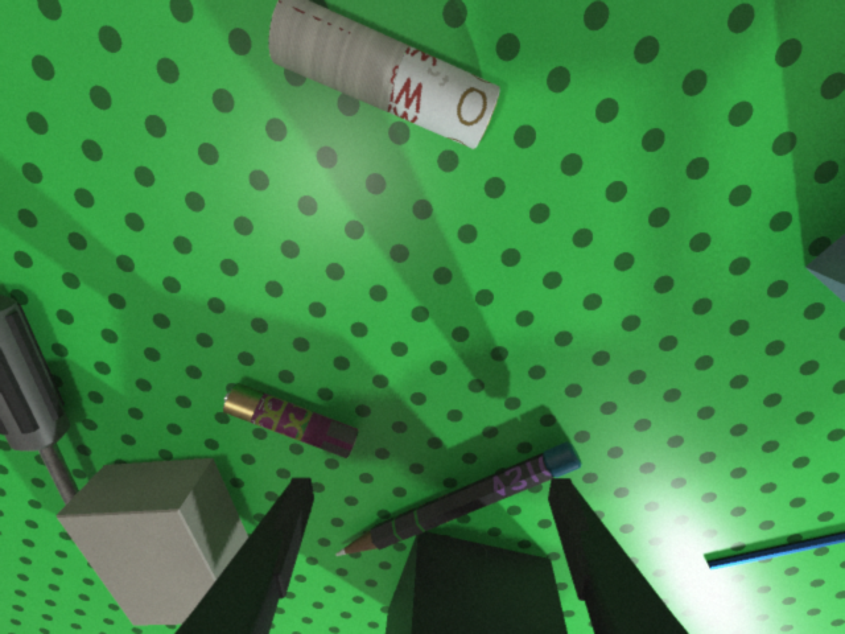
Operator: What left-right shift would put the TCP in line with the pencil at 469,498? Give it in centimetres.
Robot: right: 1.4
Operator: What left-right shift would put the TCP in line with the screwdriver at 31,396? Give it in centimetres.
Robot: left: 12.9
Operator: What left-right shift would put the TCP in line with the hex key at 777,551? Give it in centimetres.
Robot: right: 13.4
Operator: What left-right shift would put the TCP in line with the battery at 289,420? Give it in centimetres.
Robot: left: 4.6
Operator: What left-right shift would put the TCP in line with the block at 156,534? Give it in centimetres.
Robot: left: 9.4
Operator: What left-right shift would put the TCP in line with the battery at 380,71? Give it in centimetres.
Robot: left: 1.2
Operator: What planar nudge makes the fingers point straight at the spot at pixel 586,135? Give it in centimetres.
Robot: right: 3.8 and up: 10.5
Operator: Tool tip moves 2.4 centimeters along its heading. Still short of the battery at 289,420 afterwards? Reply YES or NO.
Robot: NO
